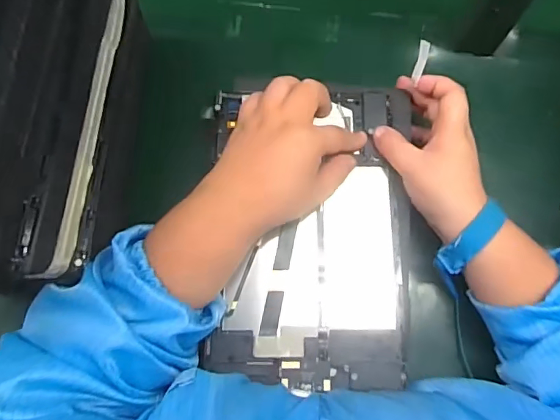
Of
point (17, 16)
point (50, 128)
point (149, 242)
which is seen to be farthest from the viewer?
point (149, 242)

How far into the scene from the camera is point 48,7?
0.299 meters

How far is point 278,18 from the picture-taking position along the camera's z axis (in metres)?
0.494

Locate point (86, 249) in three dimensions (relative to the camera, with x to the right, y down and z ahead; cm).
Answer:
(-13.7, 2.8, 34.8)

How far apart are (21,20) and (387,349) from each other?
0.315 m

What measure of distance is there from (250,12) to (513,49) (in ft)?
0.879

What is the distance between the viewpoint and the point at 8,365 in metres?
0.293

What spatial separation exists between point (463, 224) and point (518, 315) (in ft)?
0.249

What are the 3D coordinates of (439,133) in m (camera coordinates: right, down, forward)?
(0.123, -0.058, 0.367)

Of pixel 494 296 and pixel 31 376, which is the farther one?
pixel 494 296

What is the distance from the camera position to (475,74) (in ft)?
1.516

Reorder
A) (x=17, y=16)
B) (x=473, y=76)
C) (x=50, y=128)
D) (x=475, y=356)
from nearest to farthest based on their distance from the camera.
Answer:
(x=17, y=16)
(x=50, y=128)
(x=475, y=356)
(x=473, y=76)

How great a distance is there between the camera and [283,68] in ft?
1.532

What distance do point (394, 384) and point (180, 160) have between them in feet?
0.901

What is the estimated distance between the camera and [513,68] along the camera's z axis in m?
0.466

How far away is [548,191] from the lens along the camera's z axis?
0.442 m

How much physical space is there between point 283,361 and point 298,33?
0.318m

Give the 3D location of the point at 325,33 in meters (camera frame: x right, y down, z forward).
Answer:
(0.046, -0.178, 0.486)

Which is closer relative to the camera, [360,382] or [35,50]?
[35,50]

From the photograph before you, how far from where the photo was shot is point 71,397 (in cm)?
29.6

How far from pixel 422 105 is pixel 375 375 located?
0.225 meters

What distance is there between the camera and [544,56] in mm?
471
